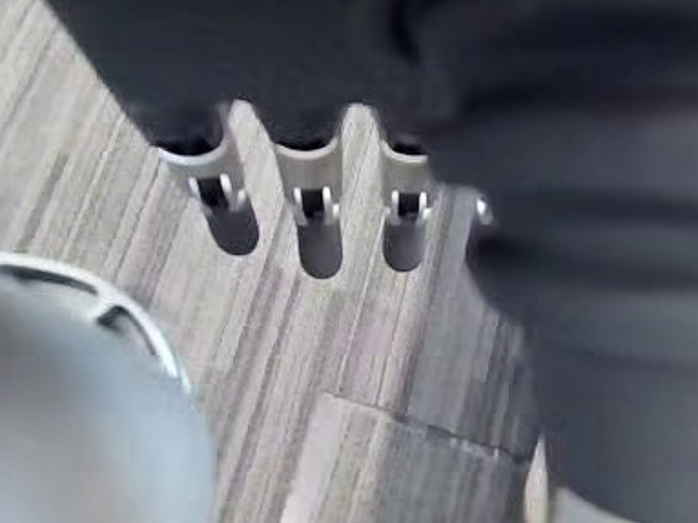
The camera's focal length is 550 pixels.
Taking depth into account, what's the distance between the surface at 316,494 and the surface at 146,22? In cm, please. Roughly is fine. 55 cm
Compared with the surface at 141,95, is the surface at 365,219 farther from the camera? yep
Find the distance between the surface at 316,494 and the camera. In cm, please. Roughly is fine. 55 cm
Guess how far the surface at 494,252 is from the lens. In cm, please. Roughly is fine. 5 cm
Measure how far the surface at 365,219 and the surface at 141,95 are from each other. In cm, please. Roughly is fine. 58 cm
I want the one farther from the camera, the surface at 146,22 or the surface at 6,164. the surface at 6,164
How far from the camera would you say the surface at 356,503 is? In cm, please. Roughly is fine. 56 cm
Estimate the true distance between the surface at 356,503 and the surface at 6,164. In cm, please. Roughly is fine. 48 cm
